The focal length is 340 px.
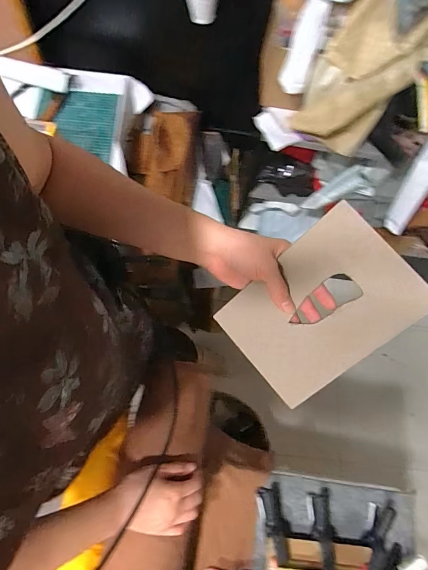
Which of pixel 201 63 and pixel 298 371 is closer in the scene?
pixel 298 371

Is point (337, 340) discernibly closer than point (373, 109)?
Yes

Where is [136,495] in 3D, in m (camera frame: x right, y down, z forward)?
(-0.102, 0.275, 0.446)

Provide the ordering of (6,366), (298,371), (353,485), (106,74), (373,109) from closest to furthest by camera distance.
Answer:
(6,366)
(298,371)
(353,485)
(373,109)
(106,74)

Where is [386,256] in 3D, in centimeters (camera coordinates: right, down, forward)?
(17.3, -2.9, 35.1)

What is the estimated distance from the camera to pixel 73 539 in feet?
1.317

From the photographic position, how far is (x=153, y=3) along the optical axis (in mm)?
903

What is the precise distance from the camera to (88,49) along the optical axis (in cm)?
104.5

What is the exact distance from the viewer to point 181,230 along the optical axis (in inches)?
14.63

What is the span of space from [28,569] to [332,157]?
42.88 inches

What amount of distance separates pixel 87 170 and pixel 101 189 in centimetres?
2.4

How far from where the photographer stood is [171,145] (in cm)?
108.8

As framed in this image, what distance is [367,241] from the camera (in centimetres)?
35.6

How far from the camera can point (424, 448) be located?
4.616ft

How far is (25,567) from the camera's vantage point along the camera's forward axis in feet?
1.226

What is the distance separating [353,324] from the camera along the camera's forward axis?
370 mm

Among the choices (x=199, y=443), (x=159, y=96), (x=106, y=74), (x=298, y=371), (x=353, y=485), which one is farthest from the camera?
(x=159, y=96)

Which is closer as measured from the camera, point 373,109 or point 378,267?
point 378,267

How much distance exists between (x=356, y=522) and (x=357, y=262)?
549mm

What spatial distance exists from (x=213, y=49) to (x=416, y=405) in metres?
1.522

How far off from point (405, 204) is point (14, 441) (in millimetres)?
1023

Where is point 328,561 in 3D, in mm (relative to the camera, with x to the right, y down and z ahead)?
(187, 452, 567)

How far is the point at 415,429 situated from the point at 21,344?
1640 mm
